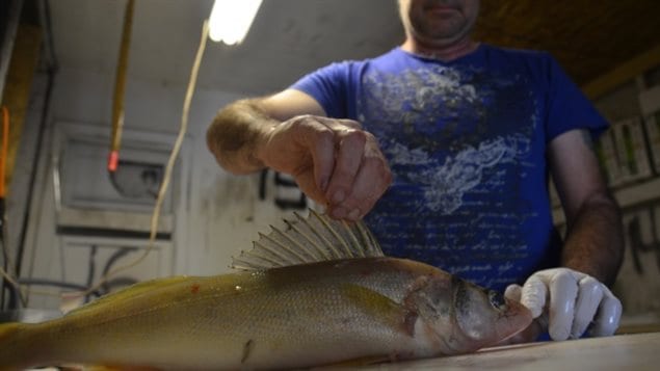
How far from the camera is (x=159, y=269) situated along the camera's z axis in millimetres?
3184

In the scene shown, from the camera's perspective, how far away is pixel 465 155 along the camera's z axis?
1225 mm

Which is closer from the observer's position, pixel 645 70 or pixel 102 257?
pixel 645 70

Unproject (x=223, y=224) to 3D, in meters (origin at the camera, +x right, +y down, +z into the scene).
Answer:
(-0.67, 0.25, 3.41)

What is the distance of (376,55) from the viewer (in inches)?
126

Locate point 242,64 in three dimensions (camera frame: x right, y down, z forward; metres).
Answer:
(-0.53, -0.73, 3.25)

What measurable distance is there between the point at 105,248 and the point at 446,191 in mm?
2484

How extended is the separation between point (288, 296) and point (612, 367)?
369mm

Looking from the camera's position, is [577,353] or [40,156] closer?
[577,353]

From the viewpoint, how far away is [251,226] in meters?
3.49

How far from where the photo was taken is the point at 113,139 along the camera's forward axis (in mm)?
2473

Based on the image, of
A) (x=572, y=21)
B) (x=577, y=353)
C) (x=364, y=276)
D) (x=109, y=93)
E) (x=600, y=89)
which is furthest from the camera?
(x=109, y=93)

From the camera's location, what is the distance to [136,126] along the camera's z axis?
3357 mm

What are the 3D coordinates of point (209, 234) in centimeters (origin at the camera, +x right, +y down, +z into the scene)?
(-75, 30, 335)

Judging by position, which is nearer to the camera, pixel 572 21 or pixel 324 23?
pixel 572 21

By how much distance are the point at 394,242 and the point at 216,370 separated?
1.97 ft

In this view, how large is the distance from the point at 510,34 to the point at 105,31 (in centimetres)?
208

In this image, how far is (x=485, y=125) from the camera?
1.26 meters

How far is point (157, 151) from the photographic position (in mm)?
3391

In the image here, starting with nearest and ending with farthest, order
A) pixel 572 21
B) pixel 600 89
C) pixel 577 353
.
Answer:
pixel 577 353, pixel 572 21, pixel 600 89

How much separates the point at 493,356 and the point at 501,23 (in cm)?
209

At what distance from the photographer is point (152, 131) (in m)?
3.38

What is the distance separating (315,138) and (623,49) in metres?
2.41
